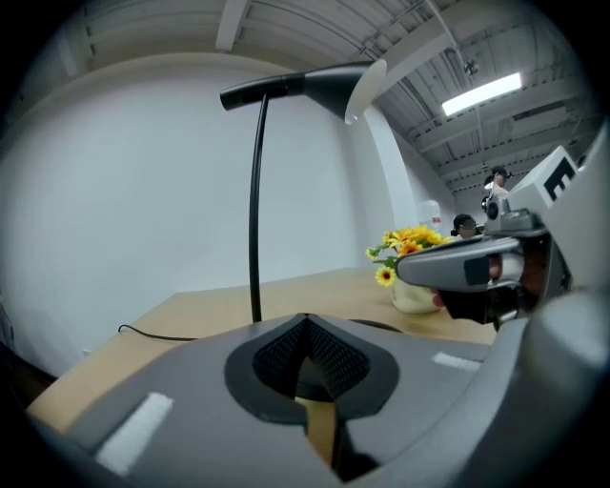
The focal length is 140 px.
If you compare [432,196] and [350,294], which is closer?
[350,294]

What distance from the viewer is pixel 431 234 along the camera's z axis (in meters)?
0.218

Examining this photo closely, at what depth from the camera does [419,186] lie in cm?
236.9

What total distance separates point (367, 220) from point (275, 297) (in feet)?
3.511

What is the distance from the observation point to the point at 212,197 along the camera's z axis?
0.648m

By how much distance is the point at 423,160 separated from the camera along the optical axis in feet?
9.609

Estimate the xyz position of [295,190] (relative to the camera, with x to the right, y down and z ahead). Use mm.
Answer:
(-61, -335, 899)

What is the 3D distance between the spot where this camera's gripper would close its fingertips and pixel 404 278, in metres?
0.086

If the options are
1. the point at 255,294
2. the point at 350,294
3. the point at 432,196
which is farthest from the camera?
the point at 432,196

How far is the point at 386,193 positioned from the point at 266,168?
941 millimetres

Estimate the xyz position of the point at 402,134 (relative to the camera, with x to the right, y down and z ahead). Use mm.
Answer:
(2191, -2418, 2428)

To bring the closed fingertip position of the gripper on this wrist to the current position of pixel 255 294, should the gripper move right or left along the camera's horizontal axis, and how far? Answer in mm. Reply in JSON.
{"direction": "left", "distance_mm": 68}

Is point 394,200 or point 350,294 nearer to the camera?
point 350,294

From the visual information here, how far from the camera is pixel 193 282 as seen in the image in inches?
22.08

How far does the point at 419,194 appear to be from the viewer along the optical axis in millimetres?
2292

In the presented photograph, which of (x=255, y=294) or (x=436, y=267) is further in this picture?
(x=255, y=294)

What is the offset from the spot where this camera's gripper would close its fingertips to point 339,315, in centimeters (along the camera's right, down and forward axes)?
(6.4, 10.1, 17.0)

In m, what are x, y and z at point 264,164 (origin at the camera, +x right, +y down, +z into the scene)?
(-0.254, -0.483, 0.815)

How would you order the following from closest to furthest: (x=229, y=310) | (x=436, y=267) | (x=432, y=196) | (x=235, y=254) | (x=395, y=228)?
(x=436, y=267) → (x=229, y=310) → (x=235, y=254) → (x=395, y=228) → (x=432, y=196)

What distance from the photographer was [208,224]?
2.059ft

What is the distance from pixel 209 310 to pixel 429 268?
1.488 feet

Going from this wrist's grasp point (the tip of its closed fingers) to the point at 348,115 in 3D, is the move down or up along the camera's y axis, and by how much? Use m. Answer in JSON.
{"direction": "up", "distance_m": 0.270}

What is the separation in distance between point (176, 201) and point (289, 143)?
82.7cm

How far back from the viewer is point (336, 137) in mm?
1227

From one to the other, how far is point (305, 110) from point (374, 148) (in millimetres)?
750

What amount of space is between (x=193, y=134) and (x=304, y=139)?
79.9cm

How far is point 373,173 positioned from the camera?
114.7cm
